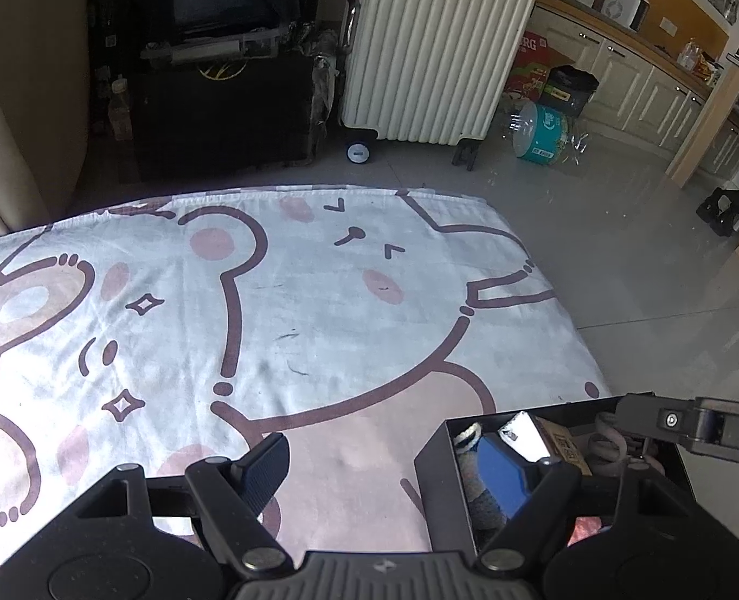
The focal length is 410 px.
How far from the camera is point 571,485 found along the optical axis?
78mm

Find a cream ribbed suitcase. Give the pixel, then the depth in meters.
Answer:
(434, 49), 0.703 meters

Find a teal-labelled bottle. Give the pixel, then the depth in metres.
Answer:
(542,130), 0.956 metres

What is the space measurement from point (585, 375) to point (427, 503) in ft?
0.728

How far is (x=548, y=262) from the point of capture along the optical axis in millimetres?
761

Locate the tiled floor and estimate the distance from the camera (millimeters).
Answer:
(629, 255), 863 millimeters

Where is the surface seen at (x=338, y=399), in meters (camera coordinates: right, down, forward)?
(-0.024, 0.074, 0.295)

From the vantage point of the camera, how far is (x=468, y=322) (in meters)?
0.369

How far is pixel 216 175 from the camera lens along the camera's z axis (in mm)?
735

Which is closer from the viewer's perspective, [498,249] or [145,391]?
[145,391]

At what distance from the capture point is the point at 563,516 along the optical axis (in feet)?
0.221

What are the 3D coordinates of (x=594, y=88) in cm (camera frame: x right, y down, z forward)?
(73.5, -73.7, 106.8)

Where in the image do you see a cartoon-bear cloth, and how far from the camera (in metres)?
(255,298), 0.348 metres

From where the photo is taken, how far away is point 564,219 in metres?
0.891

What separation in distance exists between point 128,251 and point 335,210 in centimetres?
22.8

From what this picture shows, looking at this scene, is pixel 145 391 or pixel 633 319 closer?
pixel 145 391

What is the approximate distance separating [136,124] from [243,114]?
0.203 metres

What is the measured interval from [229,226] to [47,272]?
211 mm

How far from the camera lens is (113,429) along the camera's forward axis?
24.1cm

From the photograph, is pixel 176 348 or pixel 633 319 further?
pixel 633 319

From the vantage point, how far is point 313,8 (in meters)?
0.947
